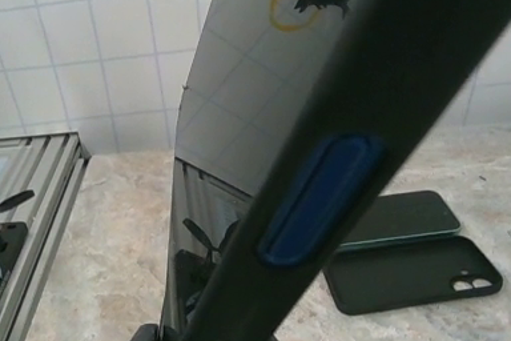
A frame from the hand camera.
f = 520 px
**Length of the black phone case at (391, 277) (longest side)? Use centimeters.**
15.2 cm

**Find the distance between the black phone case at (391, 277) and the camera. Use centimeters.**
48.1 cm

